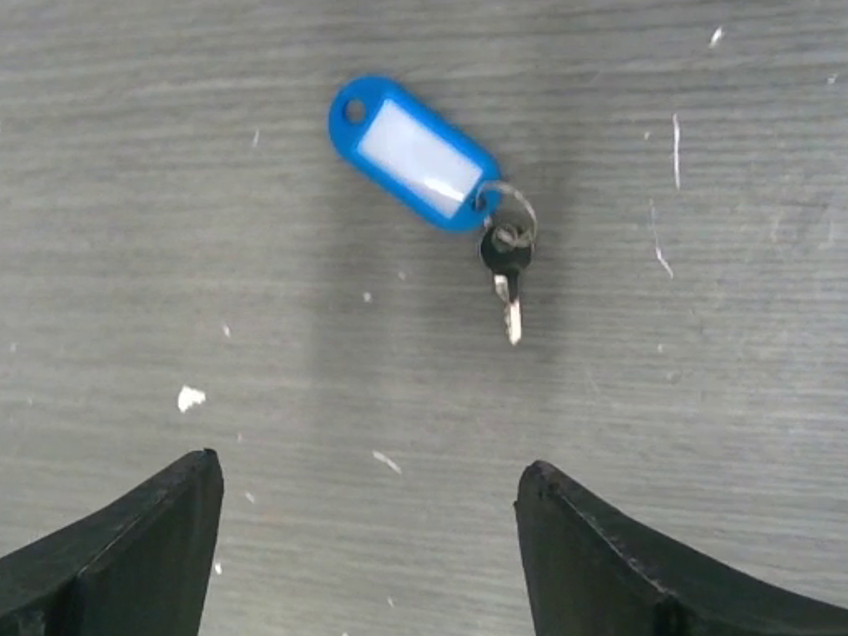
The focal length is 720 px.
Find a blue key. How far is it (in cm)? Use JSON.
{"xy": [391, 137], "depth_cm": 17.9}
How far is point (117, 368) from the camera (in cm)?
22.7
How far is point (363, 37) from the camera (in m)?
0.176
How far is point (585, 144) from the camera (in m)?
0.174
